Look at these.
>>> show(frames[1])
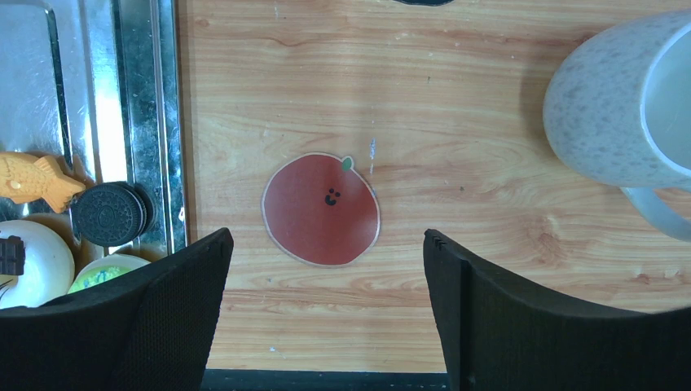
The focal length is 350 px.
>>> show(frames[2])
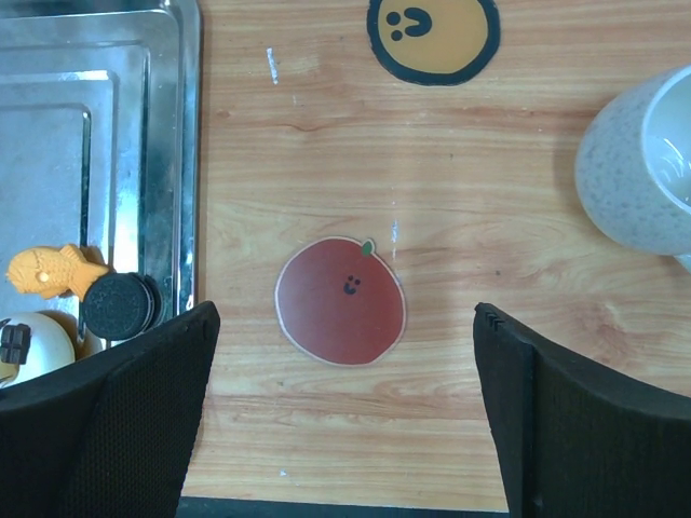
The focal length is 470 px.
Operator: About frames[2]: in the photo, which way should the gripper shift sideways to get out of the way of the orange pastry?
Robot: Right
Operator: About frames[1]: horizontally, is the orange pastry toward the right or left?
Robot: Left
